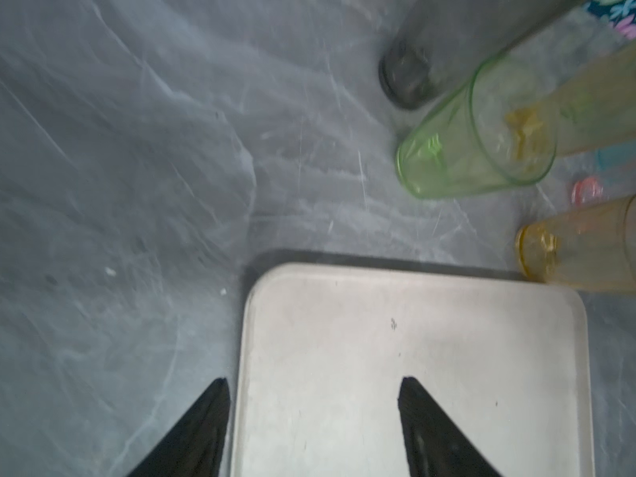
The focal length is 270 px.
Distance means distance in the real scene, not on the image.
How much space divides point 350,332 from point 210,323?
108 mm

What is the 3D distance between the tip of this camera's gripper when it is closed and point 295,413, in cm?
12.6

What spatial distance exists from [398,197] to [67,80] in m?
0.258

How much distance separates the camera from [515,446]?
10.50 inches

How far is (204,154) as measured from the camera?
0.649 ft

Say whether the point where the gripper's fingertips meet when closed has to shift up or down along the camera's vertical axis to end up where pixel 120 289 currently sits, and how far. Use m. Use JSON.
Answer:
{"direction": "up", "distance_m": 0.021}

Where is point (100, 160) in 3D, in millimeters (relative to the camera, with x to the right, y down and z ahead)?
(-143, -48, 175)

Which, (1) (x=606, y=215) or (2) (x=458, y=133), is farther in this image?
(1) (x=606, y=215)

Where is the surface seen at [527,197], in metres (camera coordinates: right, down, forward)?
(0.246, -0.044, 0.315)

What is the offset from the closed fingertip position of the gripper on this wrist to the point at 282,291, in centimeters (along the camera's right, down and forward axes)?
(-2.6, -1.4, 10.9)

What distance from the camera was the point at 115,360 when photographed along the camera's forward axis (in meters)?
0.167

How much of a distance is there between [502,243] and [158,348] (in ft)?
1.097

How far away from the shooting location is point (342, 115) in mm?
241

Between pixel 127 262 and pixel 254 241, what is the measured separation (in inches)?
3.24

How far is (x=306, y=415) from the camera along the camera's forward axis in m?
0.200

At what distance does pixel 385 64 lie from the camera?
0.253 m

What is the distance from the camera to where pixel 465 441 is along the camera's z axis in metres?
0.065

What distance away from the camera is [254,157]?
0.210 m

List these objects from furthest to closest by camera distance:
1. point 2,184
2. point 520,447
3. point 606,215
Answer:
point 520,447
point 606,215
point 2,184

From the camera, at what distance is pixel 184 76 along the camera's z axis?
0.199 metres

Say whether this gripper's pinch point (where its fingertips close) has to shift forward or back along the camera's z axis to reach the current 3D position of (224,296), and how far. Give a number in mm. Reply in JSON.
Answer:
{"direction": "forward", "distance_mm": 98}

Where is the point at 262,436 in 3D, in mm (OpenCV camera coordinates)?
(-40, 131, 189)

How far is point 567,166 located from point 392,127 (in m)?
0.267

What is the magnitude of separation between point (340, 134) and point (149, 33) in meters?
0.156

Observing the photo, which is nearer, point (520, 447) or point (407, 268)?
point (407, 268)

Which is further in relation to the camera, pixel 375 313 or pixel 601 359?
pixel 601 359

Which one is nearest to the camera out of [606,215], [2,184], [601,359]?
[2,184]
